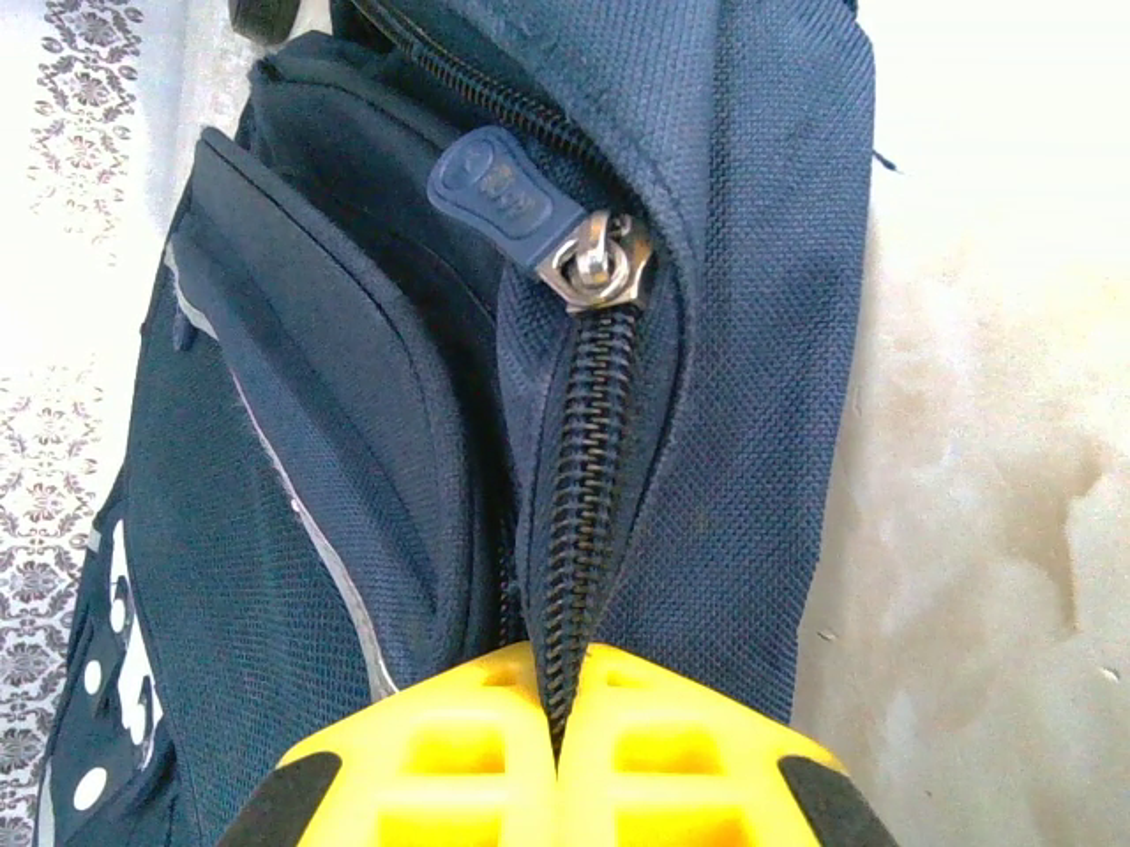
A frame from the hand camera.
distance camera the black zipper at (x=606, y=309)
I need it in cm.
Approximately 8.4 centimeters.

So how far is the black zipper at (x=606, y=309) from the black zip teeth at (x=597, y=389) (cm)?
About 1.0 centimeters.

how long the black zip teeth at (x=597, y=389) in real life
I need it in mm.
Looks like 49 millimeters.

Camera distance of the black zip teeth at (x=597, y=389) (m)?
I'd estimate 0.084 meters.

